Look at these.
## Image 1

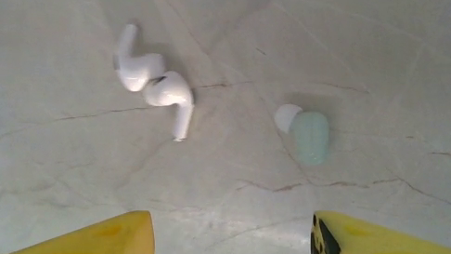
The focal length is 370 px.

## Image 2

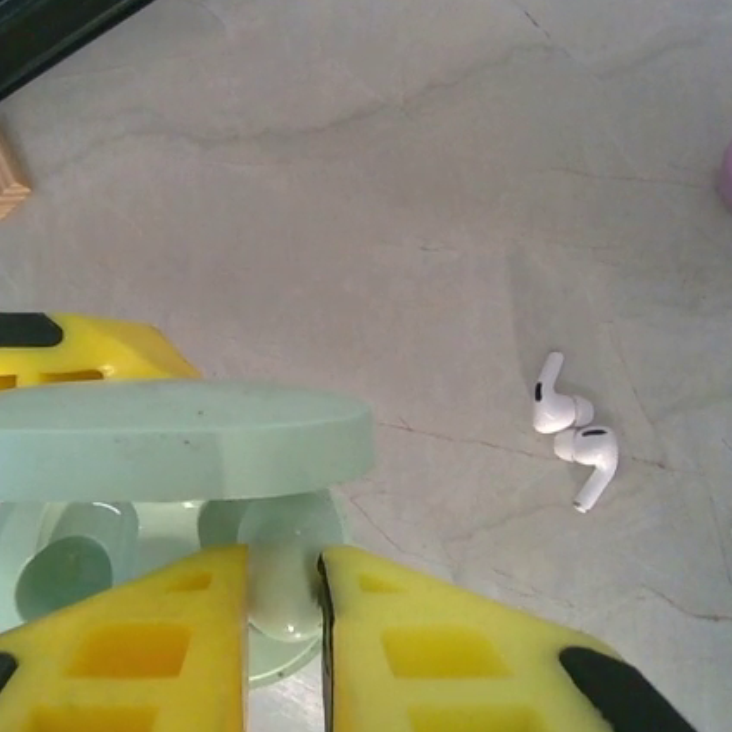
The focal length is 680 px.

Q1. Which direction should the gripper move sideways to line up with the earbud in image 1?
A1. Left.

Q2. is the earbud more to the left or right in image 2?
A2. Right.

